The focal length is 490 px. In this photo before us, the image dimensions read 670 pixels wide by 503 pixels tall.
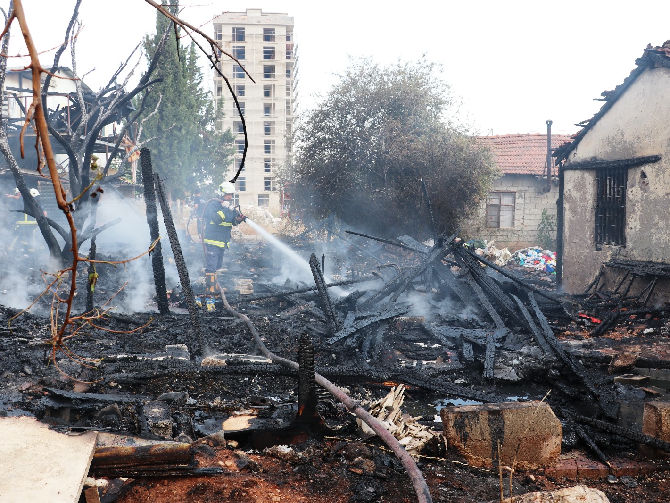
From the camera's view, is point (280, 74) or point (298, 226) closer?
point (298, 226)

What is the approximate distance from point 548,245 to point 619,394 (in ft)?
56.8

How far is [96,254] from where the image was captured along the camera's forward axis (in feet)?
44.7

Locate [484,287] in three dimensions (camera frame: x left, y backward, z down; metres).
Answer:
(-2.93, -9.63, 0.71)

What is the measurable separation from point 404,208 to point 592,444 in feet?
43.0

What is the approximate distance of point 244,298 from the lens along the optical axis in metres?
10.1

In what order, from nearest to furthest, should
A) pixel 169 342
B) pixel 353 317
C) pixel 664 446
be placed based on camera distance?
pixel 664 446
pixel 169 342
pixel 353 317

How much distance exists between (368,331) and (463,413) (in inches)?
148

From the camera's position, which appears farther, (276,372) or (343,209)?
(343,209)

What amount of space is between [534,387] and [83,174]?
10053 millimetres

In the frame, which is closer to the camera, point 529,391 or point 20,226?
point 529,391

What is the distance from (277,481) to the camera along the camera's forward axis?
11.2 ft

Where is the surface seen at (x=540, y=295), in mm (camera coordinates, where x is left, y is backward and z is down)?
(-4389, -10511, 941)

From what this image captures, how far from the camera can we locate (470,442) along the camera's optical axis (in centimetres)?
415

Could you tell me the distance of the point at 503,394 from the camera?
6.27 m

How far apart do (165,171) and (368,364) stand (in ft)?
75.1

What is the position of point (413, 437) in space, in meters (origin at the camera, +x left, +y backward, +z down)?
(-0.67, -4.23, 1.59)

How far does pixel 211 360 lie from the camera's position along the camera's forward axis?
225 inches

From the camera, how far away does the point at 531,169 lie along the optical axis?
22551mm

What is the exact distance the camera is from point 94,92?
1854 centimetres

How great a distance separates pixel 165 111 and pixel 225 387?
24.5 m

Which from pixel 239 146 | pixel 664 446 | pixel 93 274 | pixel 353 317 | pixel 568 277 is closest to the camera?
pixel 93 274

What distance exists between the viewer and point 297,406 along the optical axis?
4652 mm
